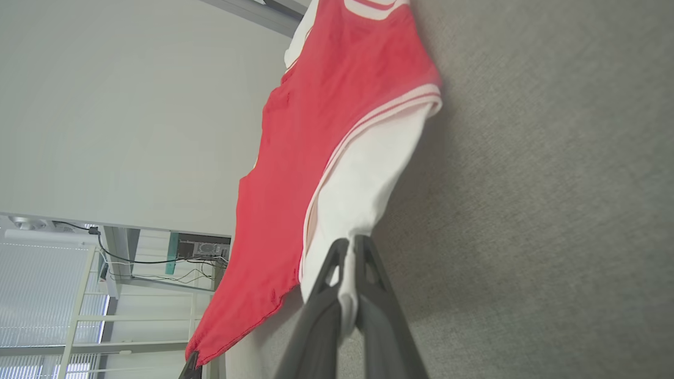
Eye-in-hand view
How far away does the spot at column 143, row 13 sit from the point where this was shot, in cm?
The spot at column 143, row 13 sits about 60.3 centimeters away.
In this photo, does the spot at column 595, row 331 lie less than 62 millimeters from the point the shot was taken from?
no
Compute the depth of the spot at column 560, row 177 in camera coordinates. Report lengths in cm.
It's 9.4 centimeters away.
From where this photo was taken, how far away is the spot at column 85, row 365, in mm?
I'd say 1901 millimeters.
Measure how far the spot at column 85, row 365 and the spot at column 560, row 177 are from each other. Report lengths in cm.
I get 272.2 centimeters.
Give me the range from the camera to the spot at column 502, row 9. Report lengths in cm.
11.9 centimeters from the camera.
